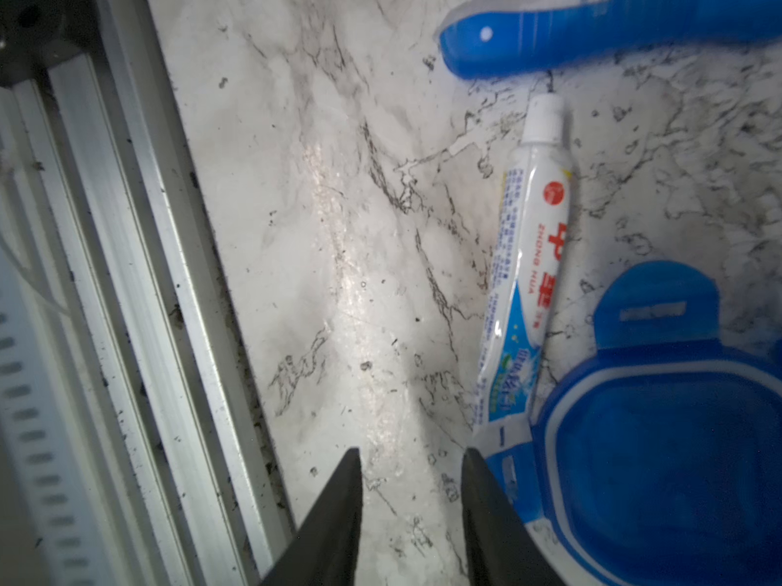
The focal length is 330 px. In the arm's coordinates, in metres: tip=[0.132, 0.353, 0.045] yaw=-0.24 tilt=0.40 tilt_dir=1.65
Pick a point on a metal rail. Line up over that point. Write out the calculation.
Metal rail: pixel (108, 254)
Going straight down, the gripper lands at: (427, 415)
Error right in the picture ≈ -0.140 m
Error up in the picture ≈ 0.057 m
Picture right, in the arm's axes = (cos(yaw), sin(yaw)) = (cos(-0.24), sin(-0.24)) = (0.971, -0.238)
Picture up, in the arm's axes = (-sin(yaw), cos(yaw)) = (0.238, 0.971)
Move = error right × picture right + error up × picture up = -0.140 × (0.971, -0.238) + 0.057 × (0.238, 0.971) = (-0.122, 0.089) m
Target = tip + move = (0.132, 0.353) + (-0.122, 0.089) = (0.010, 0.442) m
Length of the move = √((-0.122)² + 0.089²) = 0.151 m
Already lined up (within 0.02 m)? 0.151 ≥ 0.02, so no
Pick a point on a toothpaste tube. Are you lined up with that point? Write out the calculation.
Toothpaste tube: pixel (529, 264)
Going straight down, the gripper lands at: (427, 415)
Error right in the picture ≈ 0.033 m
Error up in the picture ≈ 0.056 m
Picture right, in the arm's axes = (cos(yaw), sin(yaw)) = (cos(-0.24), sin(-0.24)) = (0.971, -0.238)
Picture up, in the arm's axes = (-sin(yaw), cos(yaw)) = (0.238, 0.971)
Move = error right × picture right + error up × picture up = 0.033 × (0.971, -0.238) + 0.056 × (0.238, 0.971) = (0.045, 0.047) m
Target = tip + move = (0.132, 0.353) + (0.045, 0.047) = (0.177, 0.400) m
Length of the move = √(0.045² + 0.047²) = 0.065 m
Lined up (within 0.02 m)? 0.065 ≥ 0.02, so no
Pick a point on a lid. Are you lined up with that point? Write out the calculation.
Lid: pixel (692, 457)
Going straight down, the gripper lands at: (427, 415)
Error right in the picture ≈ 0.089 m
Error up in the picture ≈ -0.004 m
Picture right, in the arm's axes = (cos(yaw), sin(yaw)) = (cos(-0.24), sin(-0.24)) = (0.971, -0.238)
Picture up, in the arm's axes = (-sin(yaw), cos(yaw)) = (0.238, 0.971)
Move = error right × picture right + error up × picture up = 0.089 × (0.971, -0.238) + (-0.004) × (0.238, 0.971) = (0.085, -0.025) m
Target = tip + move = (0.132, 0.353) + (0.085, -0.025) = (0.217, 0.328) m
Length of the move = √(0.085² + (-0.025)²) = 0.089 m
Lined up (within 0.02 m)? 0.089 ≥ 0.02, so no
